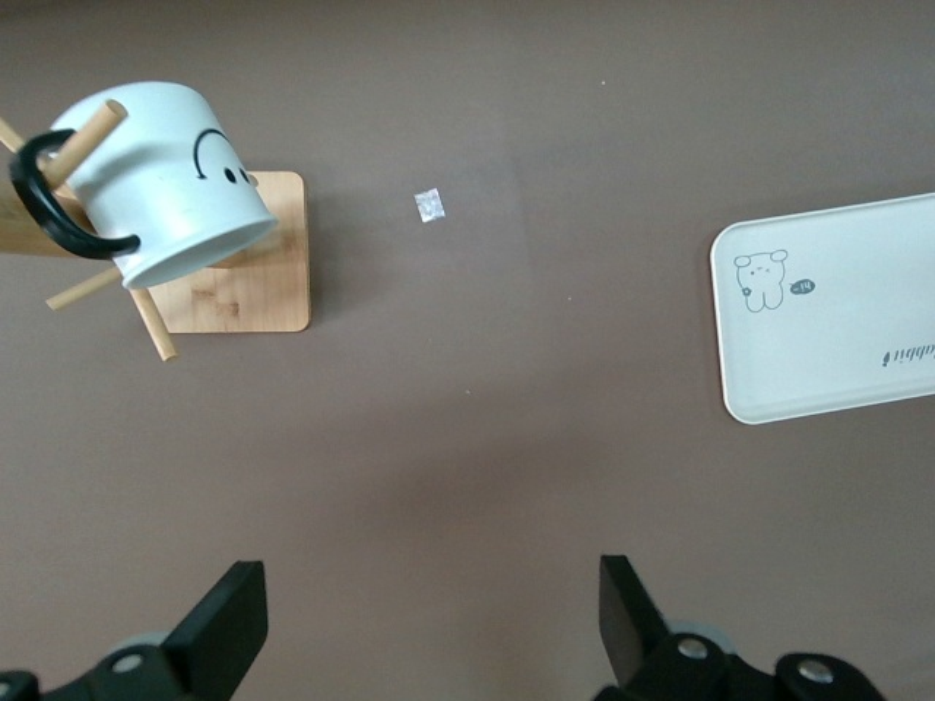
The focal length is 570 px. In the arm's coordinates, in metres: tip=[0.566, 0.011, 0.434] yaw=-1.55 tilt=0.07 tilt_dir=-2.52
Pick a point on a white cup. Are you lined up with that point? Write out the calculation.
White cup: pixel (167, 183)
Where the gripper would land: (446, 356)
Gap right in the picture: about -0.138 m
Gap up in the picture: about 0.135 m
Picture right, in the arm's axes = (cos(yaw), sin(yaw)) = (cos(-1.55), sin(-1.55)) = (0.021, -1.000)
Picture up, in the arm's axes = (-sin(yaw), cos(yaw)) = (1.000, 0.021)
Move = gap right * picture right + gap up * picture up = -0.138 * (0.021, -1.000) + 0.135 * (1.000, 0.021) = (0.132, 0.141) m
New position = tip + move = (0.566, 0.011) + (0.132, 0.141) = (0.698, 0.152) m
Distance to move = sqrt(0.132^2 + 0.141^2) = 0.193 m
Lined up (within 0.02 m)? 0.193 >= 0.02, so no
